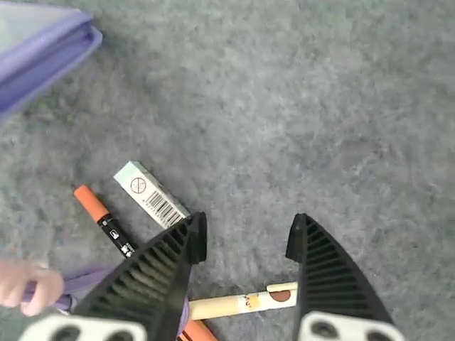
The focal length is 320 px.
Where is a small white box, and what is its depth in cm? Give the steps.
Location: (135, 179)
Endpoints: (140, 206), (161, 185)
Size in the image = √((161 - 140)² + (206 - 185)²) = 30 px
True size ≈ 1.9 cm
Distance = focal length · true size / size in the image = 320 · 1.9 / 30 = 20.3 cm
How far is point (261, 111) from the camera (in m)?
0.218
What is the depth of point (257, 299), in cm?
20.8
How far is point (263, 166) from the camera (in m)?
0.215
